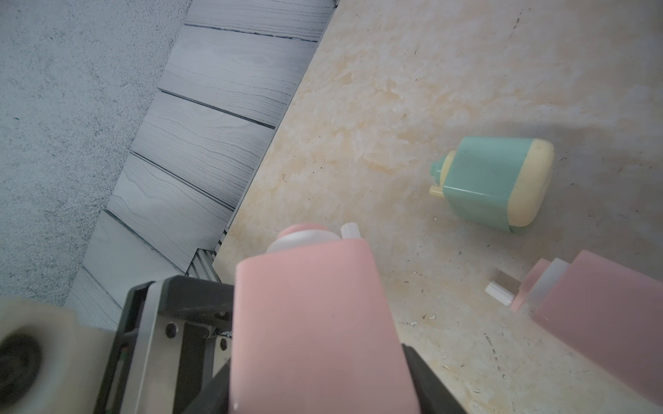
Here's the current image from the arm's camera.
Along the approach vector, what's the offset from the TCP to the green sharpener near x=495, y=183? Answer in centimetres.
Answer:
10.8
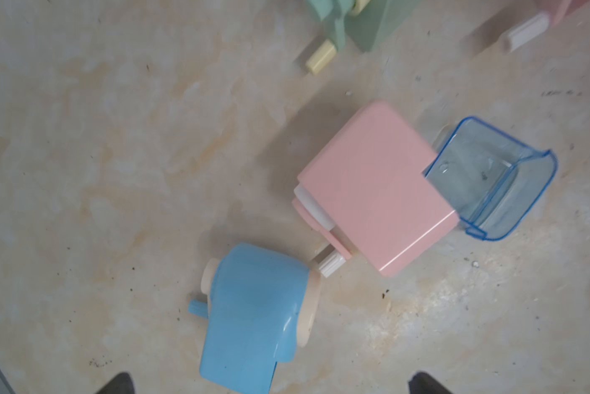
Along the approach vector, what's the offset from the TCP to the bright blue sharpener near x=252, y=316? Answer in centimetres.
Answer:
6.7
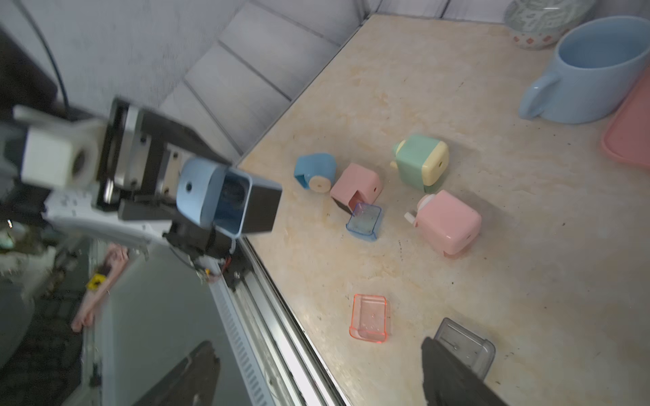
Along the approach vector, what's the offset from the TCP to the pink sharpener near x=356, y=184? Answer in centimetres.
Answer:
33.1
